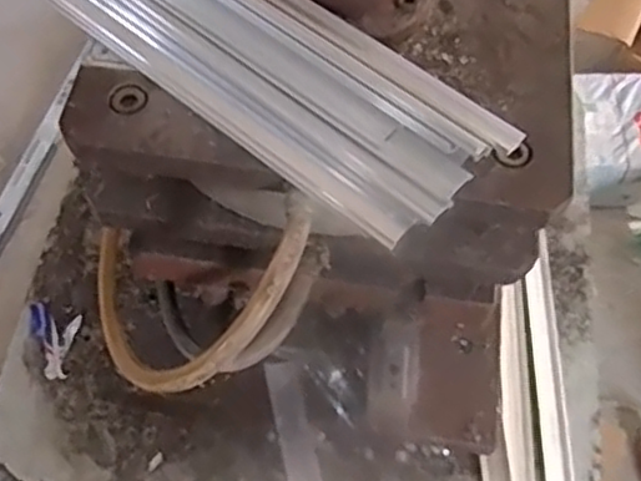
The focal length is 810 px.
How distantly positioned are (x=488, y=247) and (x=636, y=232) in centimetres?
133.3

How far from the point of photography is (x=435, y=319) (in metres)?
0.56

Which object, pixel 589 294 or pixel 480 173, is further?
pixel 589 294

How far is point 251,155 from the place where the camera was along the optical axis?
34.7 cm

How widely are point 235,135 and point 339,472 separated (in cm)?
28.8

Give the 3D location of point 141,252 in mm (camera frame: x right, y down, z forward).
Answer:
(-95, 6, 427)

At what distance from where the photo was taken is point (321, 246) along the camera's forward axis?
39.0cm

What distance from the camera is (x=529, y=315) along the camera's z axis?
601 mm

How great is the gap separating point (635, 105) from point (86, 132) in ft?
4.77

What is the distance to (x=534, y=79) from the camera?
0.37 m

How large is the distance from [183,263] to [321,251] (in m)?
0.08

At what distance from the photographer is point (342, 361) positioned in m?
0.53

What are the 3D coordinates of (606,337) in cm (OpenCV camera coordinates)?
(57.2, 19.2, 166.6)

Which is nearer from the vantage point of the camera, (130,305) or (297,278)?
(297,278)

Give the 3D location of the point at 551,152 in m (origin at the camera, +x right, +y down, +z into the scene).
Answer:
(0.099, -0.038, 0.351)

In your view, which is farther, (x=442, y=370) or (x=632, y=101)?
(x=632, y=101)

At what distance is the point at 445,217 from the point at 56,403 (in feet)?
1.06

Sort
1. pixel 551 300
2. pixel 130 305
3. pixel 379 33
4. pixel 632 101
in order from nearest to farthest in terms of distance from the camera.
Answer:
pixel 379 33
pixel 130 305
pixel 551 300
pixel 632 101

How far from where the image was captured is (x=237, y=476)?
54.6 centimetres

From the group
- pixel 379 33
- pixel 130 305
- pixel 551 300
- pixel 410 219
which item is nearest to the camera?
pixel 410 219

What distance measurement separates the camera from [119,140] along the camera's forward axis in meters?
0.35

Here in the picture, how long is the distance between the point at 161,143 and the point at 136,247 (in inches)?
3.76

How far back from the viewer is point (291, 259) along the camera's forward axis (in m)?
0.33
